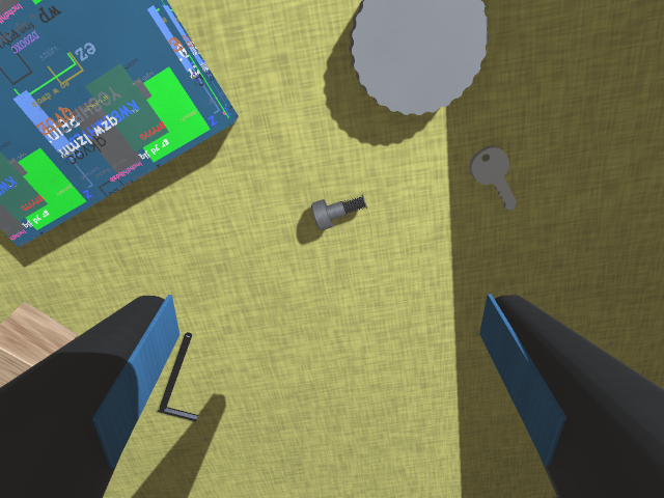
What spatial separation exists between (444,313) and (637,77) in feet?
0.509

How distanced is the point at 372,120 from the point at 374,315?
0.117 meters

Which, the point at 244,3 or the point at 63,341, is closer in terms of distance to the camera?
the point at 244,3

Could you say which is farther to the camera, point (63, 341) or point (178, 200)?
point (63, 341)

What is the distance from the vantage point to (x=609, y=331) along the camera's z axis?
27.4 centimetres

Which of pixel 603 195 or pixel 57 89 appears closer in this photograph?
pixel 57 89

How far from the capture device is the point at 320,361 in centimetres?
27.7

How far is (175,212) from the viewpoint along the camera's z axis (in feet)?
0.740

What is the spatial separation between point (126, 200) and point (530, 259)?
22.5 cm

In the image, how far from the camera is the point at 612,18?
191mm

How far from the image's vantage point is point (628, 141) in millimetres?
217

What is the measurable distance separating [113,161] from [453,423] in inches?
10.83

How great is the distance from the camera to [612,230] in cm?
24.0

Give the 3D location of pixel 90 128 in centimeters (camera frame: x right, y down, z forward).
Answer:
(-10.5, -5.2, 18.5)

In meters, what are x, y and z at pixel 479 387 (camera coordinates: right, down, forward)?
(0.101, 0.095, 0.293)

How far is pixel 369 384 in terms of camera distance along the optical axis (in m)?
0.287

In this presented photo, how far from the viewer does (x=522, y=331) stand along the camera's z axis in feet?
0.251
